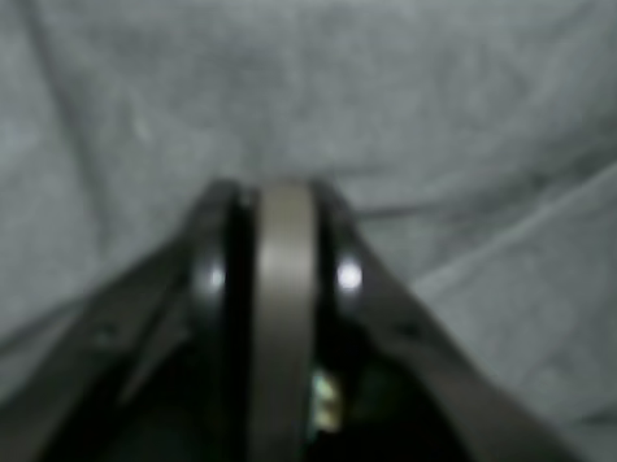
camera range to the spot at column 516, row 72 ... 16.2 centimetres
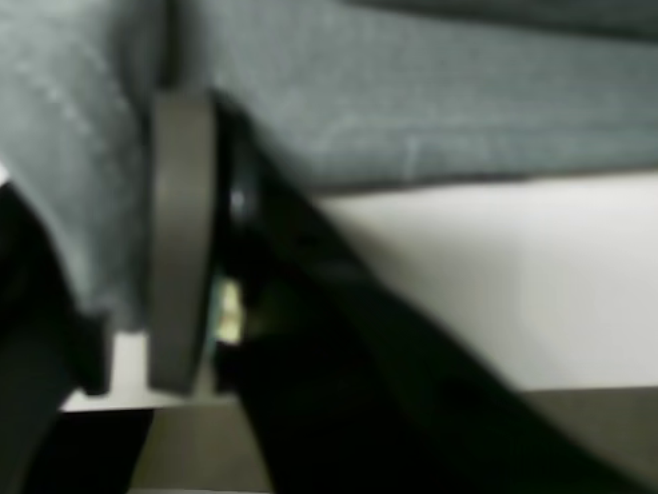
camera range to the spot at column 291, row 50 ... 11.4 centimetres
